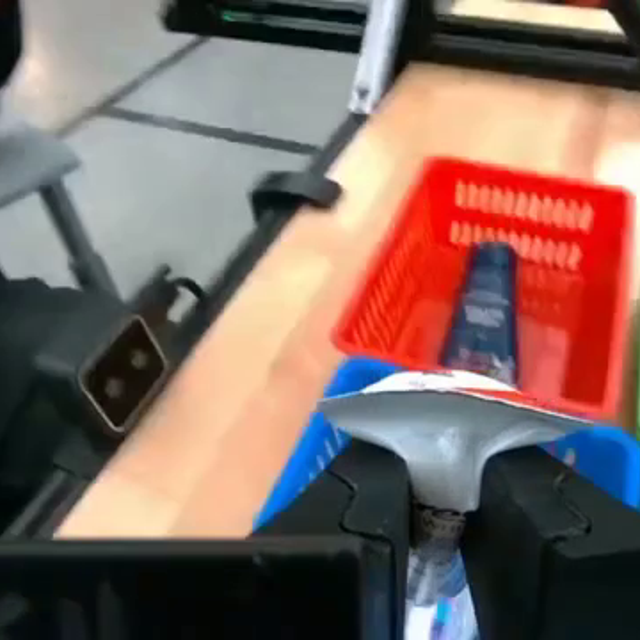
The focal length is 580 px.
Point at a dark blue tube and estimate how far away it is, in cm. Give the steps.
Pixel: (482, 306)
Edge pixels: (454, 313), (516, 313)
Size in the image = 516 - 454 = 62 px
Actual size ≈ 3.1 cm
Distance from the camera = focal length × actual size / size in the image = 580 × 3.1 / 62 = 29.0 cm
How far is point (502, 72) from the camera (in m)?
0.521
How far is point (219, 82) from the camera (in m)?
2.338
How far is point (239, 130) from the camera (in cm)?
205.9
